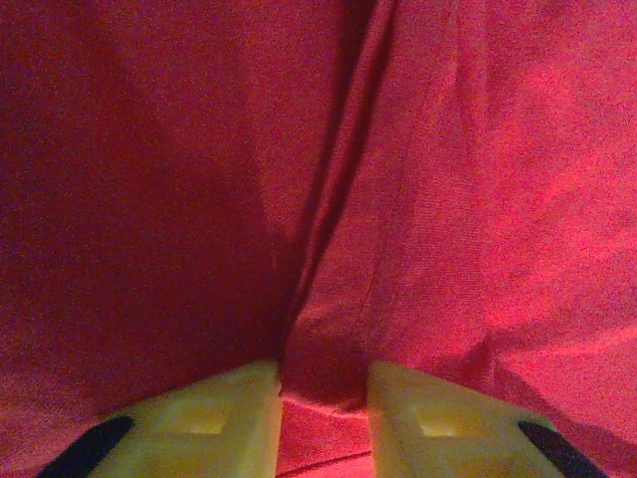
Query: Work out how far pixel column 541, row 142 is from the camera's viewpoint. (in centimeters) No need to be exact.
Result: The estimated depth of pixel column 541, row 142 from the camera is 11 cm.
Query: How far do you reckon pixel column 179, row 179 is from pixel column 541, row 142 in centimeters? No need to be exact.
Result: The straight-line distance between pixel column 179, row 179 and pixel column 541, row 142 is 10 cm.
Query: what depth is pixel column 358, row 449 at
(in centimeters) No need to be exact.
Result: From the viewpoint of this photo, pixel column 358, row 449 is 11 cm away.
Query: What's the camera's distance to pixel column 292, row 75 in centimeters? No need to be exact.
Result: Pixel column 292, row 75 appears at a camera distance of 8 cm.
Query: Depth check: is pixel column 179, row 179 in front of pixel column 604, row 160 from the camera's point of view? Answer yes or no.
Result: yes
